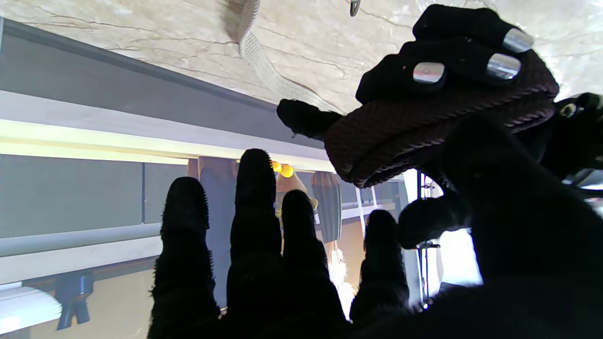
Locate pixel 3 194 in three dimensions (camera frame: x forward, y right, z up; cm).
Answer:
(26.0, -30.8, -2.6)

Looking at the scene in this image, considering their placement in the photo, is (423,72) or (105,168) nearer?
(423,72)

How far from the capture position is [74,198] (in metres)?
0.303

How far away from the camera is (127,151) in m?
0.353

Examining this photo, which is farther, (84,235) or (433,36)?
(84,235)

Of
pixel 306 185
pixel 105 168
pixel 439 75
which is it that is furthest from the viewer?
pixel 306 185

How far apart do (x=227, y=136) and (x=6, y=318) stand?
0.351 metres

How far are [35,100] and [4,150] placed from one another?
0.065 metres

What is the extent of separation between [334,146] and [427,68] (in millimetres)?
62

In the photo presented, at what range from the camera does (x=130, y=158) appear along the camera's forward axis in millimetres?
354

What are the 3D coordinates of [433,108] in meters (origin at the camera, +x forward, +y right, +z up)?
(0.130, 0.067, 0.031)

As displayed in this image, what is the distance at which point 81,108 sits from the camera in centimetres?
32.1

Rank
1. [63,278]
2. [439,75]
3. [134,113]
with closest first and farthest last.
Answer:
[439,75]
[63,278]
[134,113]

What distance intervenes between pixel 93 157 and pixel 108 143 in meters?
0.026

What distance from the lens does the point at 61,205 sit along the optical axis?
0.961ft

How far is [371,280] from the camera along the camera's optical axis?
0.111 m

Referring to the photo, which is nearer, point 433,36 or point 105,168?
point 433,36

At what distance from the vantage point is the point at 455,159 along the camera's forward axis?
2.77 inches

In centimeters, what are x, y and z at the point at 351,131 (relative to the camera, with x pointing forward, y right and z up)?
(14.6, 2.9, 2.2)

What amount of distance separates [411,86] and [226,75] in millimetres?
371

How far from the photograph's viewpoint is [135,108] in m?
0.370

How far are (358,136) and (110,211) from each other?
0.340 metres

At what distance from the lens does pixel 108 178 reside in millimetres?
331
